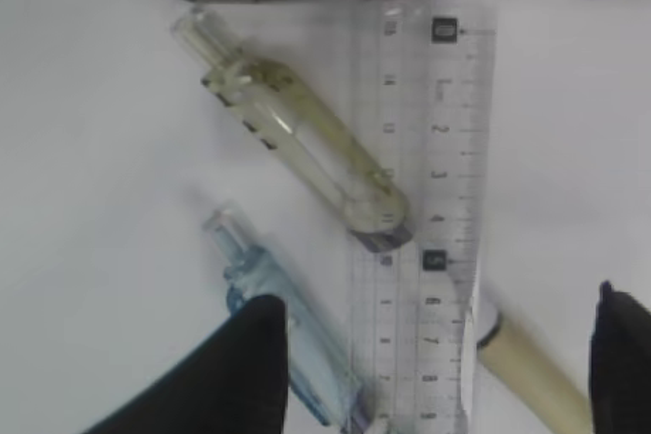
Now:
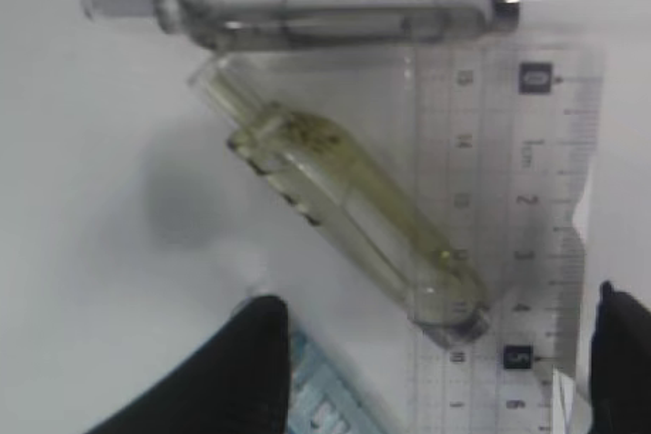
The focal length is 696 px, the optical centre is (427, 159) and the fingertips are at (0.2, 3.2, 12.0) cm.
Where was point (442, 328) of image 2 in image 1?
[374, 236]
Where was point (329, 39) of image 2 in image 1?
out of view
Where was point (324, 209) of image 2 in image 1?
[279, 136]
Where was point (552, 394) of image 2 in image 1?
[462, 293]
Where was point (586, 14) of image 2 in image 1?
out of view
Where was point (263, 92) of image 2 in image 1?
[230, 40]
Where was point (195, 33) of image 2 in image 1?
out of view
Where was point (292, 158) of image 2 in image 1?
[254, 93]
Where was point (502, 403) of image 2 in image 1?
[422, 300]
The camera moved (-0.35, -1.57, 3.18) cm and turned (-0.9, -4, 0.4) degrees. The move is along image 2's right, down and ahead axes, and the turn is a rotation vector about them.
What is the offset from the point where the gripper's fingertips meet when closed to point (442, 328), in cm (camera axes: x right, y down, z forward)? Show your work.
Match in image 1: (374, 236)
Lens distortion: small
Without the rotation = (374, 236) rotated by (0.9, 4, -0.4) degrees = (423, 225)
Shift in y = 225 − 328 = -103 px
Pixels from centre = 225 − 159 = 66 px
Depth = (focal length × move down − pixels from centre × move ahead) / shift = (696 × (-1.57) − 66 × 3.18) / (-103) = (-1092.72 − 209.88) / (-103) = -1302.6 / (-103) = 12.6 cm
Right of the camera = (x − centre x) × depth / focal length = (442 − 427) × 12.6 / 696 = 0.3 cm
Down from the camera = (y − centre y) × depth / focal length = (328 − 159) × 12.6 / 696 = 3.1 cm
Offset = (right, down, depth) − fingertips = (0.3, 3.1, 12.6) − (0.2, 3.2, 12.0) = (0.1, -0.1, 0.6) cm
Between the fingers? maybe
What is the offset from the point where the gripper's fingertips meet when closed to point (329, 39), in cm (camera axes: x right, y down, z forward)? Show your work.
Match in image 1: out of view, so can't triangulate
Depth by eye ≈ 10.4 cm
Right of the camera = (x − centre x) × depth / focal length = (329 − 427) × 10.4 / 696 = -1.5 cm
Down from the camera = (y − centre y) × depth / focal length = (39 − 159) × 10.4 / 696 = -1.8 cm
Offset = (right, down, depth) − fingertips = (-1.5, -1.8, 10.4) − (0.2, 3.2, 12.0) = (-1.7, -5.0, -1.6) cm
Between the fingers? no
